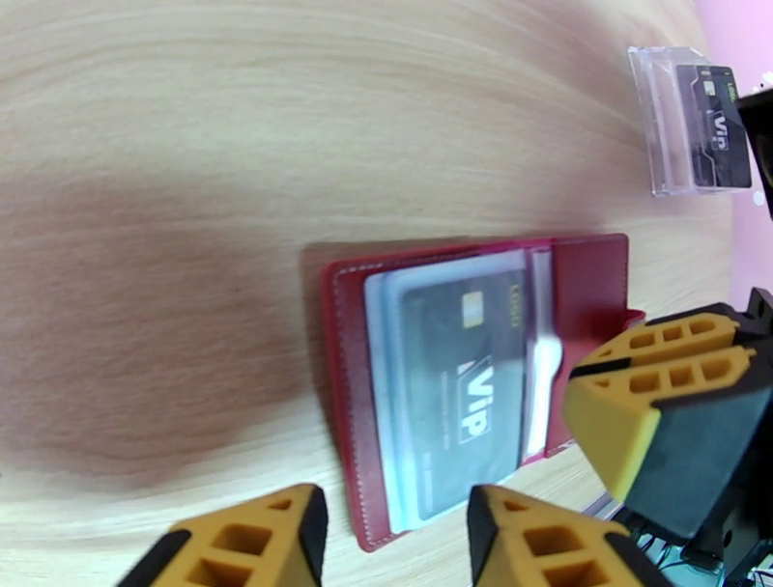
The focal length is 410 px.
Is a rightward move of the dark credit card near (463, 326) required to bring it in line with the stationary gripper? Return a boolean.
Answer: false
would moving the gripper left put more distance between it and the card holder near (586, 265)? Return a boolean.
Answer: true
